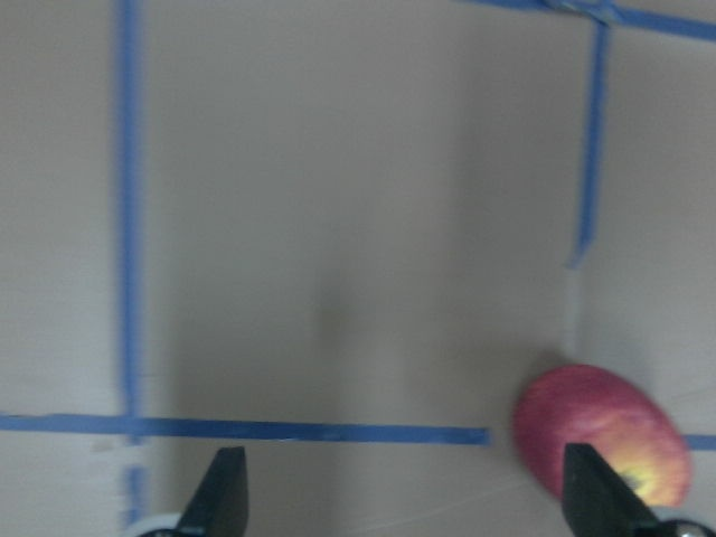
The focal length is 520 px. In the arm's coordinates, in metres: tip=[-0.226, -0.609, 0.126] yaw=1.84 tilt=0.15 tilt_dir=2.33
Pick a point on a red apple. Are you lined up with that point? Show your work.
Red apple: pixel (575, 403)
Going straight down, the gripper lands at: (353, 363)
Offset right in the image ≈ 0.116 m
Offset up in the image ≈ -0.022 m
Image right, in the arm's axes = (cos(yaw), sin(yaw)) = (cos(1.84), sin(1.84)) = (-0.266, 0.964)
Image up, in the arm's axes = (-sin(yaw), cos(yaw)) = (-0.964, -0.266)
Move = offset right · image right + offset up · image up = 0.116 · (-0.266, 0.964) + (-0.022) · (-0.964, -0.266) = (-0.010, 0.118) m
Target = tip + move = (-0.226, -0.609) + (-0.010, 0.118) = (-0.236, -0.491) m
Length of the move = √((-0.010)² + 0.118²) = 0.118 m
Lined up (within 0.02 m)? 0.118 ≥ 0.02, so no
